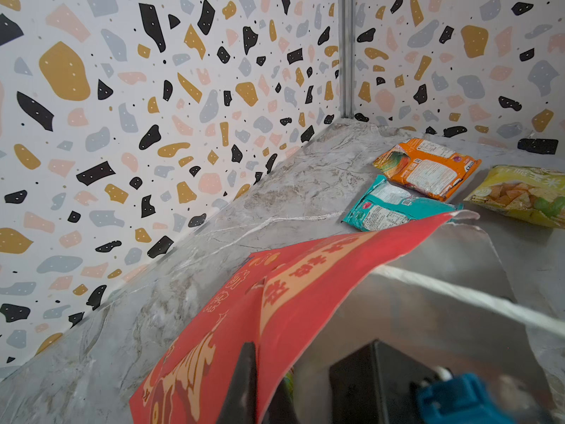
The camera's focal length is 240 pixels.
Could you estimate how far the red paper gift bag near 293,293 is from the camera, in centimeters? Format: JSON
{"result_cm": 10.2}
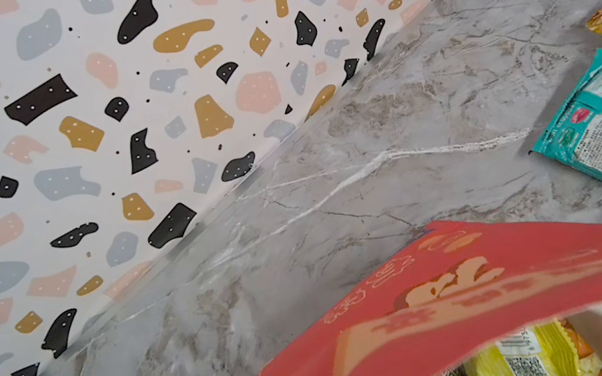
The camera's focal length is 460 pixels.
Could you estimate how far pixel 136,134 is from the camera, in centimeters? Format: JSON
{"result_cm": 47.1}
